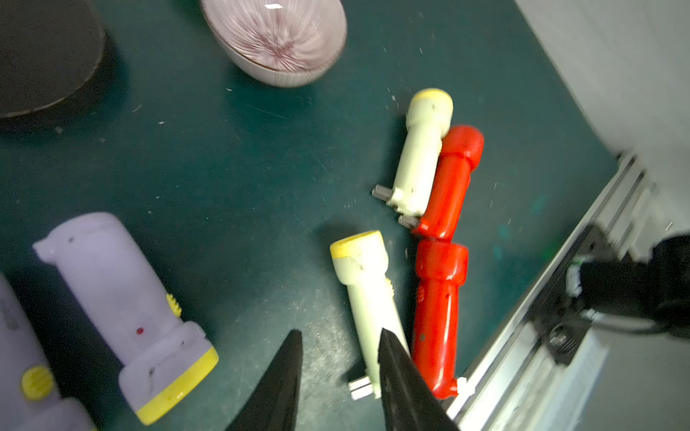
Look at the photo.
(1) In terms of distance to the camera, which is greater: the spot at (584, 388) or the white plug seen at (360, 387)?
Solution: Farther: the spot at (584, 388)
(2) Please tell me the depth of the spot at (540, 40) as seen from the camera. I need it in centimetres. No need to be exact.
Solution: Close to 41 cm.
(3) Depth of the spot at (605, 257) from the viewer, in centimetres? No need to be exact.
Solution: 34 cm or so.
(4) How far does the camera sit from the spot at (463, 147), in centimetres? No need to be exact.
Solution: Maybe 25 cm.
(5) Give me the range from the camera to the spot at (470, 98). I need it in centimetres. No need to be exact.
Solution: The camera is 32 cm from the spot at (470, 98).
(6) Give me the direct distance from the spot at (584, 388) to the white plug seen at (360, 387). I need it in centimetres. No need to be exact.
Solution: 29 cm
